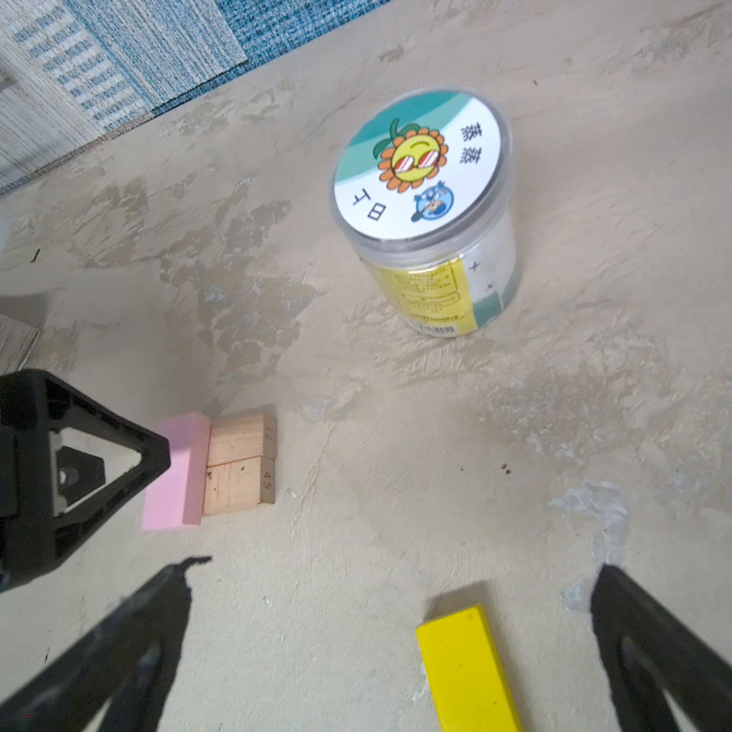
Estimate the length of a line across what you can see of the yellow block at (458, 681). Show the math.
Physical span ≈ 3.1 cm
Edge pixels: (431, 690), (502, 667)
Span in the image = √((502 - 431)² + (690 - 667)²) = 75 px
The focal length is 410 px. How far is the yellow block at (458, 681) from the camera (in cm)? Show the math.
Distance from the camera = focal length × physical span / span in the image = 410 × 3.1 / 75 = 16.9 cm
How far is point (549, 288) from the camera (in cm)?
23.1
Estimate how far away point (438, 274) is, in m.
0.18
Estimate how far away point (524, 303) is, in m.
0.23
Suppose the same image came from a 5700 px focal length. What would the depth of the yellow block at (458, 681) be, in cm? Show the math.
Distance from the camera = focal length × physical span / span in the image = 5700 × 3.1 / 75 = 235.6 cm
